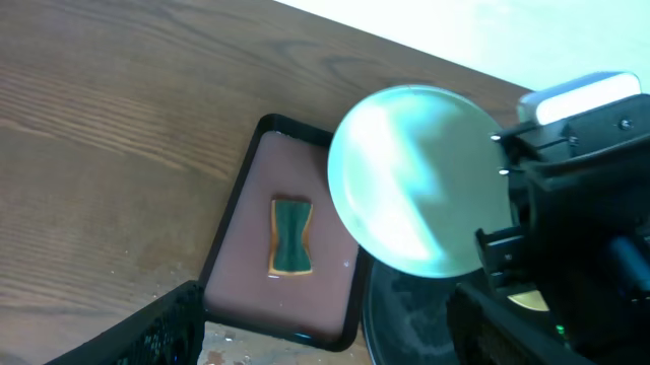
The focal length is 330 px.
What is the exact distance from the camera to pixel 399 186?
0.321 metres

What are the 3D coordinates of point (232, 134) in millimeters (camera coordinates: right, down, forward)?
(-136, -70, 469)

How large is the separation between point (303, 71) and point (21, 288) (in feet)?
1.488

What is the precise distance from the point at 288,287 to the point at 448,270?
7.74 inches

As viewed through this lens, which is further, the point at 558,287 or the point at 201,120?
the point at 201,120

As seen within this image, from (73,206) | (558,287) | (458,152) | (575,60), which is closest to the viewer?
(558,287)

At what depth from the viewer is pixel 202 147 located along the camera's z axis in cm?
45.0

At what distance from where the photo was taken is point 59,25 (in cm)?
45.9

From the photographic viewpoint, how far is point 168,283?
381 mm

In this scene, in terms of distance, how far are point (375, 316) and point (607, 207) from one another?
325mm

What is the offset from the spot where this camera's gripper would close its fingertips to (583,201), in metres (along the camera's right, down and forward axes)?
(0.118, -0.025, 0.054)

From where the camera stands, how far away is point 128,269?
37.6 centimetres

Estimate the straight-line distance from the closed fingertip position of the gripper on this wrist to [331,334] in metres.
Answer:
0.345

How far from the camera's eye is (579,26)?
53.2cm

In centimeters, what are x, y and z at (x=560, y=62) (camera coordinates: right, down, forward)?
(42.7, -22.2, 59.9)

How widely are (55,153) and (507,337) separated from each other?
0.501 metres

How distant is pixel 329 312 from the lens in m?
0.413

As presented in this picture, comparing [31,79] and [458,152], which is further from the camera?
[31,79]

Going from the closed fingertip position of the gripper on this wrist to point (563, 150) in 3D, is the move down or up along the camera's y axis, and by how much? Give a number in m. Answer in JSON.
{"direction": "up", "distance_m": 0.048}

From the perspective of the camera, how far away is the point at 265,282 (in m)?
0.406

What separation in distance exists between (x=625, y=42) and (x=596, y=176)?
1.969 ft

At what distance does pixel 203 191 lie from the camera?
43.0 cm

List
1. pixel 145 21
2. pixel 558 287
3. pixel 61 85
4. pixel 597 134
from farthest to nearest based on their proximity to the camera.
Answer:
pixel 145 21 → pixel 61 85 → pixel 558 287 → pixel 597 134

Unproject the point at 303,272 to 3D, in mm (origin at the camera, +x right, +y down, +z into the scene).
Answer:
(-30, 108, 401)

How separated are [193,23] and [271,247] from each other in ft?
1.243

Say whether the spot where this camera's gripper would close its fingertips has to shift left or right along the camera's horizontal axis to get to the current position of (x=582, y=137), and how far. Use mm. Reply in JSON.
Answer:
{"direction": "right", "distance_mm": 113}

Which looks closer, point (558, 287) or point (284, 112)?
point (558, 287)
